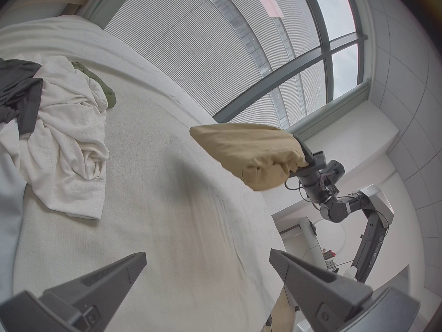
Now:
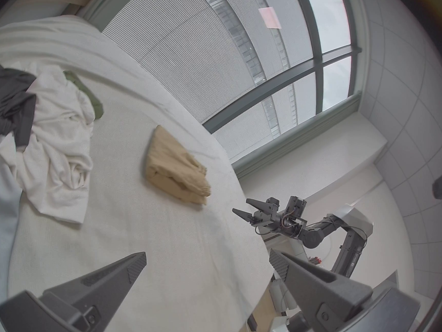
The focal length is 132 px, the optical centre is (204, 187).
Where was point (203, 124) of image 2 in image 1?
[213, 116]
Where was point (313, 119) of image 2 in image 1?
[323, 108]
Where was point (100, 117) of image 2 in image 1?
[113, 106]
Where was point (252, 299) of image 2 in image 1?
[273, 293]
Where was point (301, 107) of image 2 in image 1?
[309, 97]
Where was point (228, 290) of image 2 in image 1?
[252, 285]
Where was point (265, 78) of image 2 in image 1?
[271, 69]
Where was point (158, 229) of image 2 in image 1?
[182, 223]
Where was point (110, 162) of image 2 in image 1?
[127, 151]
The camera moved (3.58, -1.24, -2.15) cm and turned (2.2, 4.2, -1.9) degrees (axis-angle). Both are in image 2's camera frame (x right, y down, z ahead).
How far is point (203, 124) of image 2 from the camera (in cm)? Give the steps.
Same point in image 1: (213, 116)
Lens distortion: too large to triangulate
Estimated depth ≈ 143.0 cm
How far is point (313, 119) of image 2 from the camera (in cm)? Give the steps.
Same point in image 1: (323, 108)
Lens distortion: too large to triangulate
Estimated depth ≈ 140.5 cm
